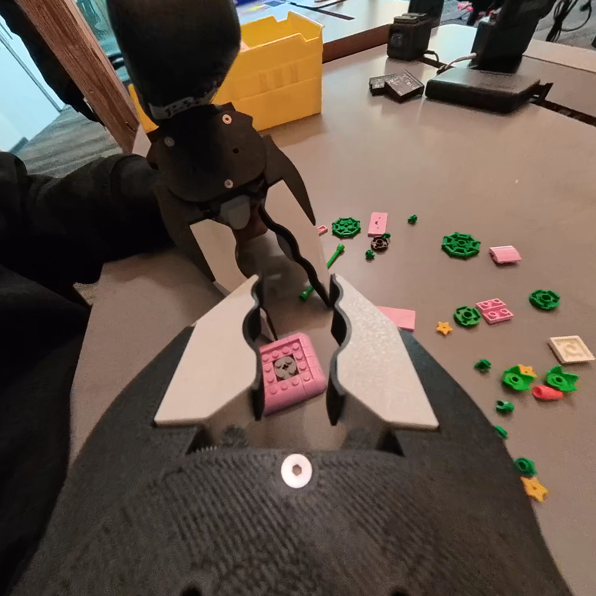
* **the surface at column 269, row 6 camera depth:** 106.0 cm
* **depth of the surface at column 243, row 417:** 7.1 cm
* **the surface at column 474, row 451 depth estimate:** 5.7 cm
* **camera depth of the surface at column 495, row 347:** 16.8 cm
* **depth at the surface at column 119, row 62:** 161.1 cm
